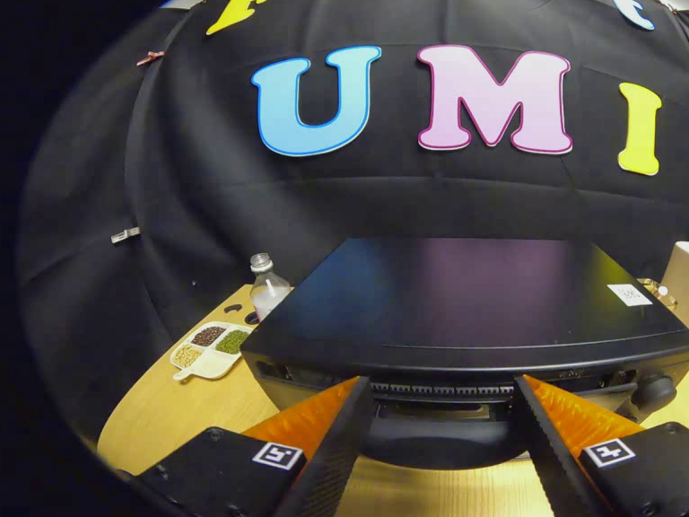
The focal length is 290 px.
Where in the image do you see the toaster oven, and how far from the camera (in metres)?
[472, 327], 0.158 metres

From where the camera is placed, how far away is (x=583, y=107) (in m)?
0.41

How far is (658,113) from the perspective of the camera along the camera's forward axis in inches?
12.78

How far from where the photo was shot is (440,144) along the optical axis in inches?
22.03

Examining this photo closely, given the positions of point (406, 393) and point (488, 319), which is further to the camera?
point (488, 319)

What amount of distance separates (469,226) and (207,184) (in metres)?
0.67

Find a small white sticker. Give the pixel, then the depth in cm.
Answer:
[629,293], 14.4 cm

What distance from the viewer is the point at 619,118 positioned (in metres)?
0.39

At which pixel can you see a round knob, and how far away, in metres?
(652, 391), 0.089 metres

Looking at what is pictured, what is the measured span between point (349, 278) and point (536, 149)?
54.9 cm

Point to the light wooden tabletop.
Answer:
[431,515]

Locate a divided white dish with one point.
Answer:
(210, 349)

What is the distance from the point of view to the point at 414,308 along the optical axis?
0.621 feet

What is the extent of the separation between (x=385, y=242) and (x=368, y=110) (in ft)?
1.41

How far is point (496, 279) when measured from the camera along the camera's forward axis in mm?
206

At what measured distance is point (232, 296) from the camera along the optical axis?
0.69 metres

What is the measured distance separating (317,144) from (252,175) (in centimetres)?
18.1

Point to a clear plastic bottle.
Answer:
(266,286)

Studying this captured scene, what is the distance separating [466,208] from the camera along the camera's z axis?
59.1 centimetres

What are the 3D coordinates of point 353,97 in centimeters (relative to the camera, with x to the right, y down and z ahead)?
(-1.2, -40.5, 56.5)

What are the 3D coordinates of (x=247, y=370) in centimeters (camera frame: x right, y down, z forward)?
(-16.5, 19.0, 41.4)

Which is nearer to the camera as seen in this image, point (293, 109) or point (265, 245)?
point (293, 109)

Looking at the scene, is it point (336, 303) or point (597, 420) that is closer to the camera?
point (597, 420)
